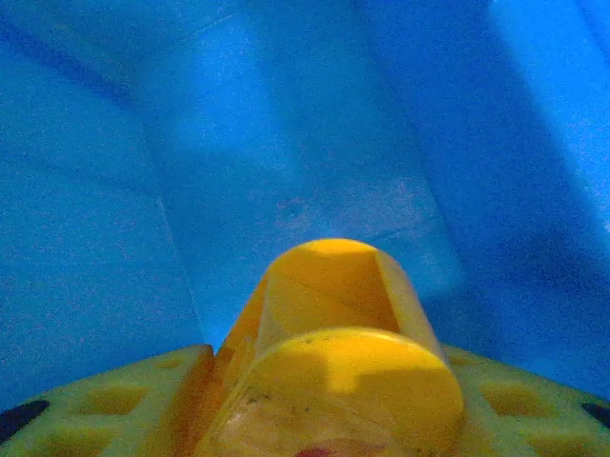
Does point 472,150 appear closer to the camera than point 533,32 in this picture?
A) No
B) Yes
A
What is the distance between point 533,32 and point 472,150, measured point to point?
A) 72 millimeters
B) 114 millimeters
C) 181 millimeters
D) 45 millimeters
D
What is the Euclidean distance between point 170,96 and point 112,311?
A) 118 millimeters
B) 235 millimeters
C) 167 millimeters
A
What's the camera's distance to point 170,96?
A) 409 millimeters
B) 195 millimeters
C) 857 millimeters
D) 1797 millimeters
B
